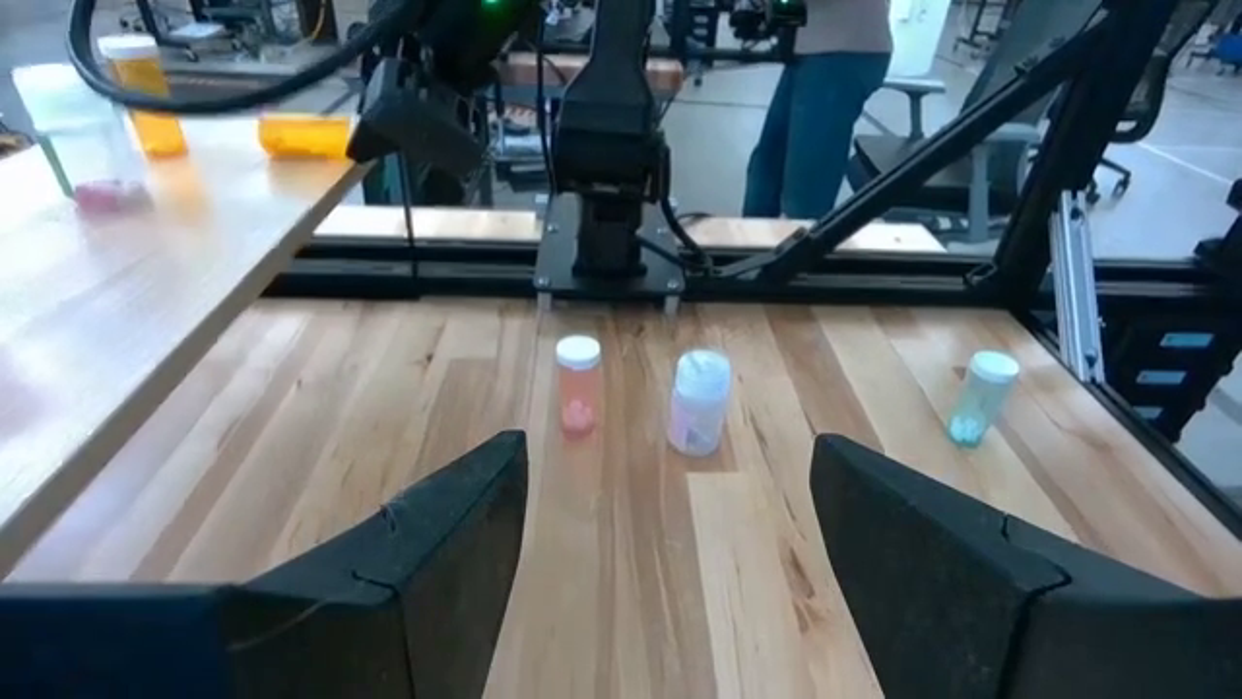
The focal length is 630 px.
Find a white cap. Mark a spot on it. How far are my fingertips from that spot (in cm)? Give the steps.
Where the fingertips would meet: pixel (683, 464), depth ≈ 11.0 cm
White cap: pixel (994, 366), depth ≈ 38.0 cm
Ahead = object depth - fingertip depth = 38.0 - 11.0 = 27.0 cm
Right of the fingertips ≈ 21.5 cm
Down from the fingertips ≈ -1.2 cm
Total distance = √(ahead² + right² + down²) = √(27.0² + 21.5² + (-1.2)²) = 34.5 cm
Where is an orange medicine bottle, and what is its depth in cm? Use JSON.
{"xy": [130, 51], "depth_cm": 34.3}
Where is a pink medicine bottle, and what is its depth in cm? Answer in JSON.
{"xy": [579, 375], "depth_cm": 37.8}
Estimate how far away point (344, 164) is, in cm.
37.4
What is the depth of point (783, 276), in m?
0.538
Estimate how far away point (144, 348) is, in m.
0.217
